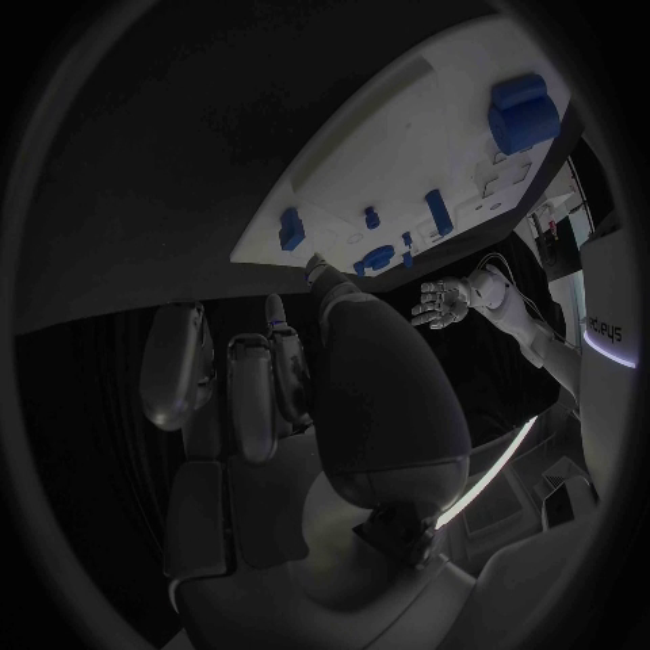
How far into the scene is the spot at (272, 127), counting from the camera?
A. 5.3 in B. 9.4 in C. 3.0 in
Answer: C. 3.0 in
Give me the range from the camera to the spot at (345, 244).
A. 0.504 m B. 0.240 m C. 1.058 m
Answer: B. 0.240 m
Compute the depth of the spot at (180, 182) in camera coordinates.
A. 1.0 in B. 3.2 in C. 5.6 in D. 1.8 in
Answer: B. 3.2 in
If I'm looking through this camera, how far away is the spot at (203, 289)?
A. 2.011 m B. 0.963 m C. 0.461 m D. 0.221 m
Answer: D. 0.221 m
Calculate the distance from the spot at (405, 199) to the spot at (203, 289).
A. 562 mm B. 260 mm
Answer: B. 260 mm
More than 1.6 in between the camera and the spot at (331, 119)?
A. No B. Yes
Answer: B. Yes
